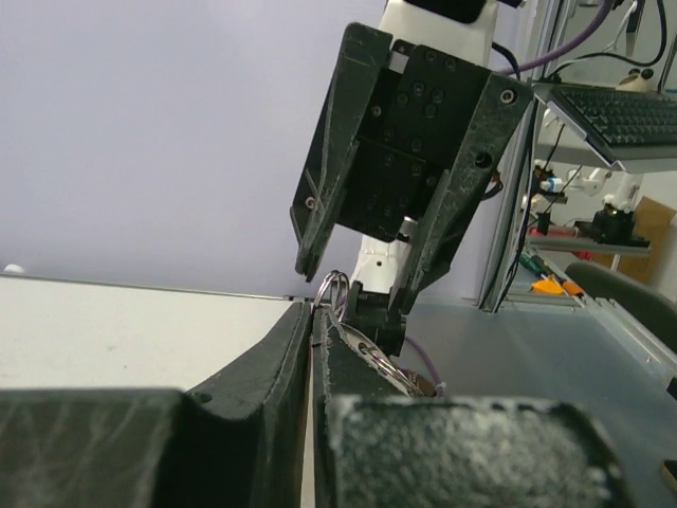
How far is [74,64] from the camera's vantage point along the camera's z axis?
29.59 inches

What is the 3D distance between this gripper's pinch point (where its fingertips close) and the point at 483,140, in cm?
12.1

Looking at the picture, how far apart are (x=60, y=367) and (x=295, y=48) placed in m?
0.593

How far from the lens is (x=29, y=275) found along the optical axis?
0.875 m

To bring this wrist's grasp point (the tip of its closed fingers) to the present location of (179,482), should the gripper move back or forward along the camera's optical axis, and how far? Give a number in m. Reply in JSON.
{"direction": "back", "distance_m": 0.111}

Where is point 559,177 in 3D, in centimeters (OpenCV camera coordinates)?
(65.8, -22.9, 137.7)

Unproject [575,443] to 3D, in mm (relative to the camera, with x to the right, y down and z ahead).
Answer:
(16, 13, 32)

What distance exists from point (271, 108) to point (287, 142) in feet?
0.203

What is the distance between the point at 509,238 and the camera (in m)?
0.826

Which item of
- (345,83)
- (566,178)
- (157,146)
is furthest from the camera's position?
(566,178)

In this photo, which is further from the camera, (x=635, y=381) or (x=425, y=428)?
(x=635, y=381)

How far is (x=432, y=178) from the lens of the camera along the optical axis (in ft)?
0.782

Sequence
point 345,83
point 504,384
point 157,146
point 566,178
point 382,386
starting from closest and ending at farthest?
point 382,386 < point 345,83 < point 504,384 < point 157,146 < point 566,178

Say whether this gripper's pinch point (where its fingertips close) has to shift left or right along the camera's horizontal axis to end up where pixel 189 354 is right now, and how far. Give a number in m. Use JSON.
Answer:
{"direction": "left", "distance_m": 0.210}

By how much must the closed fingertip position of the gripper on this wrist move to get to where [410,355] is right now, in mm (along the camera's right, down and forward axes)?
(121, 139, 565)

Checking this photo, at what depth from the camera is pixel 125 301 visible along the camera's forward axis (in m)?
0.783

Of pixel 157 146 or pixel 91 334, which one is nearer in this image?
pixel 91 334

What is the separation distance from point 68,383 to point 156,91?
483 mm

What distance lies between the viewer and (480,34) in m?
0.227

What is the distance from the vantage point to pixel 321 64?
0.751 m

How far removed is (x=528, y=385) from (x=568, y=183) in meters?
0.907

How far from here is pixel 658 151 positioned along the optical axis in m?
0.646

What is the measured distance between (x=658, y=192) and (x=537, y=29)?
89.48 inches

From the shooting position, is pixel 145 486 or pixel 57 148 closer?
pixel 145 486

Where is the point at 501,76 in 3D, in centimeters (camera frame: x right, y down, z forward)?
(7.5, -8.2, 21.3)

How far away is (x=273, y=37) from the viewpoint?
2.417 ft
